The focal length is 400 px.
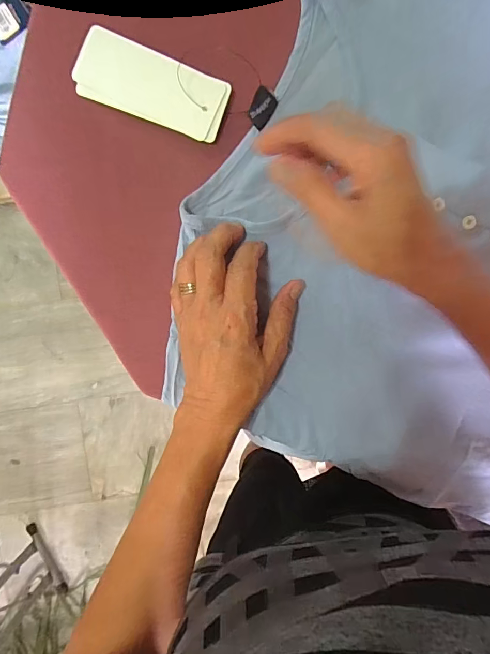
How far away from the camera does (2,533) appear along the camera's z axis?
1.176m

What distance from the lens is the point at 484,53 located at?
0.994 ft

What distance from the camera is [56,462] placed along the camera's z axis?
1.196 metres

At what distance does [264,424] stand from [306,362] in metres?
0.065

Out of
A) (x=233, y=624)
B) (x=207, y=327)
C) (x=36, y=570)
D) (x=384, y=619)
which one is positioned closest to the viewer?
(x=384, y=619)

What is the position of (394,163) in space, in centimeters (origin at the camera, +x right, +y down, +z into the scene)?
(7.8, -8.6, 20.9)

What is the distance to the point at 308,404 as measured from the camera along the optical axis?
33.6cm

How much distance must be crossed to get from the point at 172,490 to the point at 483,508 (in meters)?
0.266

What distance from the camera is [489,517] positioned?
1.152 feet

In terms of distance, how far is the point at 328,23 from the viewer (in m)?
0.304

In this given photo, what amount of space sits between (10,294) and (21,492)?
59.2cm

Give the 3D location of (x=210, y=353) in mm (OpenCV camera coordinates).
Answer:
(-25, 19, 289)

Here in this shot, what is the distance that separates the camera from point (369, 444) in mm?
340

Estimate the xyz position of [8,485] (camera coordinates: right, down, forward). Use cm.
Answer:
(-70.0, 46.9, 117.8)

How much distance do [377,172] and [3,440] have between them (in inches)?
52.35

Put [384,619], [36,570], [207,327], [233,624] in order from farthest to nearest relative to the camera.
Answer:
[36,570]
[207,327]
[233,624]
[384,619]

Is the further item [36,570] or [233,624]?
[36,570]

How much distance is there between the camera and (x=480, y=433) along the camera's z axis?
32.7 cm

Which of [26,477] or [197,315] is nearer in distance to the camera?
[197,315]

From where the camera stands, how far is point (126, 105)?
0.315 meters

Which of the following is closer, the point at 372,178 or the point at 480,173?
the point at 372,178

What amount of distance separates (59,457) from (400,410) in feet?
3.761

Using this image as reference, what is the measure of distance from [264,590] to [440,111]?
34.8 centimetres
